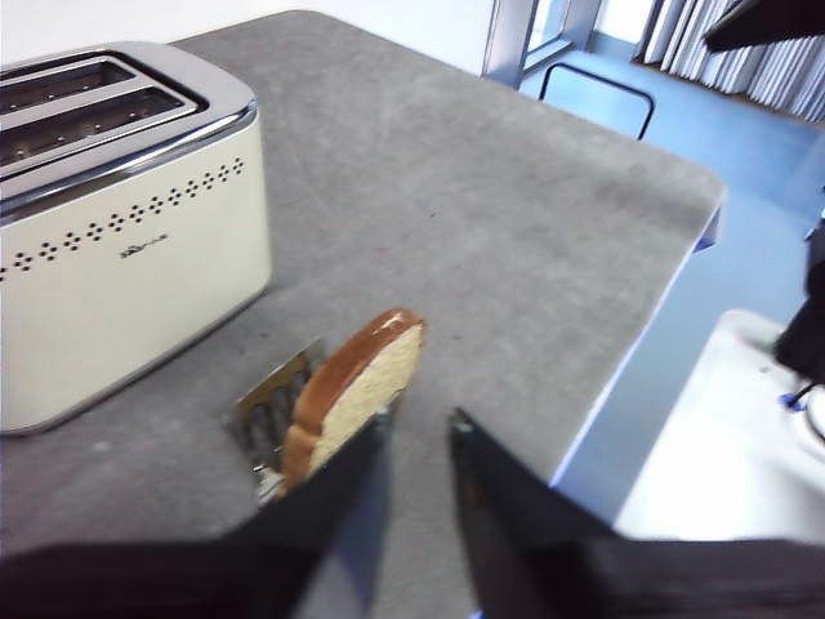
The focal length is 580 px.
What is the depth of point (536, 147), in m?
0.79
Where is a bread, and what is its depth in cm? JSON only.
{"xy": [374, 366], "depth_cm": 31.3}
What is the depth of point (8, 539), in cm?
34.9
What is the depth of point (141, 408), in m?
0.42
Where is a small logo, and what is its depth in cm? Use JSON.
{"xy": [130, 250], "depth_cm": 36.2}
